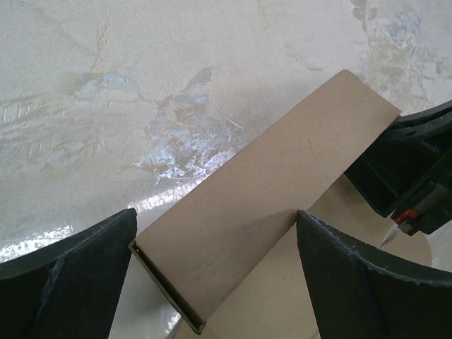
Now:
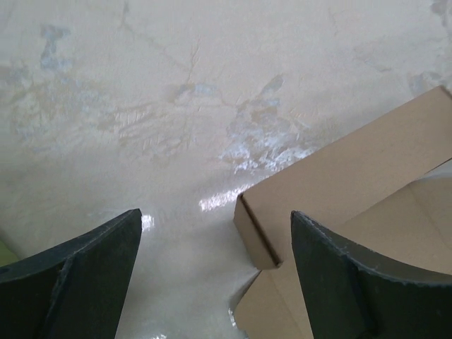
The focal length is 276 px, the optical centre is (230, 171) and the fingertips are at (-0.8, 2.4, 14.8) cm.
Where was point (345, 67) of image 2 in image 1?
[277, 63]
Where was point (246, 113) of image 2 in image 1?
[169, 111]
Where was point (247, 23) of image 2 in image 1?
[169, 5]
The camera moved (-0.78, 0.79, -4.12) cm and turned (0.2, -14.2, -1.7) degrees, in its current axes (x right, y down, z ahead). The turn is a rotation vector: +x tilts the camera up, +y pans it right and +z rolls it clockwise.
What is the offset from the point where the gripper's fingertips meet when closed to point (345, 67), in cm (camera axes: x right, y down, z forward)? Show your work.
Match in image 1: (277, 63)
Lens distortion: small, but there's too little parallax to triangulate reliably
Estimated depth ≈ 31.0 cm
Right of the camera = (x − centre x) × depth ÷ focal length = (345 − 230) × 31.0 ÷ 276 = 12.9 cm
Down from the camera = (y − centre y) × depth ÷ focal length = (67 − 171) × 31.0 ÷ 276 = -11.7 cm
From the fingertips = (right, down, depth) − fingertips = (12.9, -11.7, 31.0) − (-0.8, 2.4, 14.8) = (13.7, -14.1, 16.2) cm
Is that point where the fingertips would close? no
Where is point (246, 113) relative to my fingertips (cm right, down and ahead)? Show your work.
Match in image 1: (169, 111)
Lens distortion: small
With the camera's turn undone = (169, 111) rotated by (-0.2, 14.2, 1.7) degrees = (240, 113)
Shift in x = 240 − 246 = -6 px, too small to triangulate
Estimated depth ≈ 28.7 cm
Right of the camera = (x − centre x) × depth ÷ focal length = (246 − 230) × 28.7 ÷ 276 = 1.7 cm
Down from the camera = (y − centre y) × depth ÷ focal length = (113 − 171) × 28.7 ÷ 276 = -6.0 cm
From the fingertips = (right, down, depth) − fingertips = (1.7, -6.0, 28.7) − (-0.8, 2.4, 14.8) = (2.5, -8.4, 13.9) cm
Is that point where the fingertips would close? no
